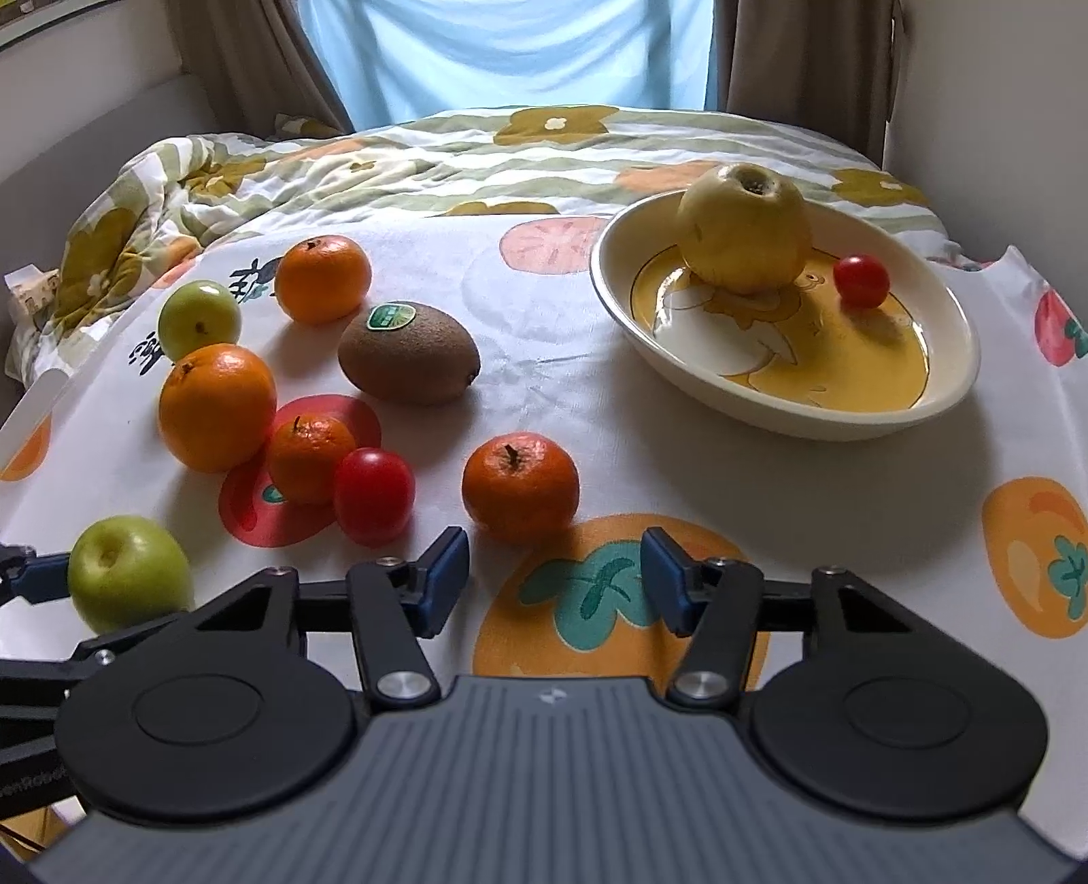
width of the small orange mandarin @ (519,483): 3.8 centimeters
depth of the small red cherry tomato @ (861,280): 22.3 centimeters
deeper object, the bench @ (544,300) vs the yellow apple @ (745,228): the bench
depth of the small orange mandarin @ (519,483): 15.5 centimeters
